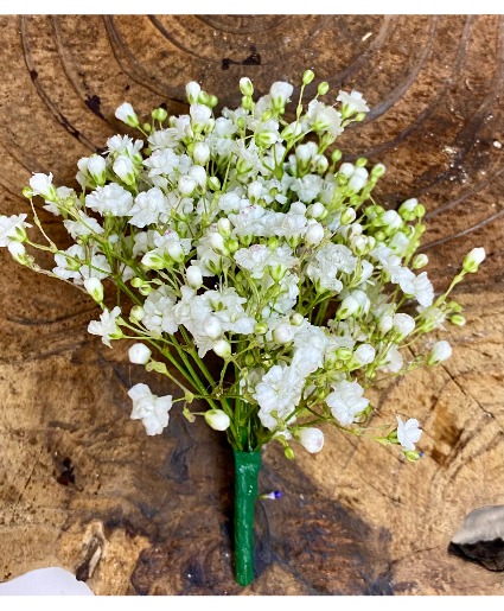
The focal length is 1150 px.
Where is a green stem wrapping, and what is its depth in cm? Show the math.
Position in the image: (244, 513)
Opposite edges: (243, 585), (247, 452)
Size in pixels = sqrt((247 - 243)^2 + (585 - 452)^2) = 133 px
Actual size ≈ 4.0 cm
Depth = focal length * actual size / size in pixels = 1150 * 4.0 / 133 = 34.6 cm
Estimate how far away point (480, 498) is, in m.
0.35
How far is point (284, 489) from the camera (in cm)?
35.7
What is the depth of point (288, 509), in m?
0.36
